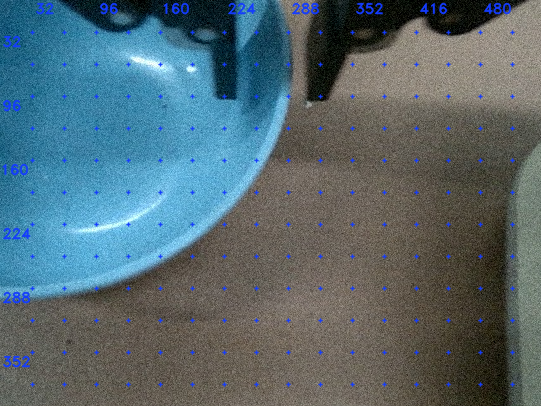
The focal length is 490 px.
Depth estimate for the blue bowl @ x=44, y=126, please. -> About 6.2 inches.
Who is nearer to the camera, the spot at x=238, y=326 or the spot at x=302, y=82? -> The spot at x=238, y=326.
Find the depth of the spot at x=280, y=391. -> About 6.0 inches.
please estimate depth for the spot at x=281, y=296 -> About 6.4 inches.
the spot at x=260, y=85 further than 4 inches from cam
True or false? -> True.
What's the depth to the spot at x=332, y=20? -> About 5.4 inches.
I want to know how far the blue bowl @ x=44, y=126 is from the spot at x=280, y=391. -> About 4.5 inches.
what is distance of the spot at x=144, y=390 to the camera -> About 5.8 inches.
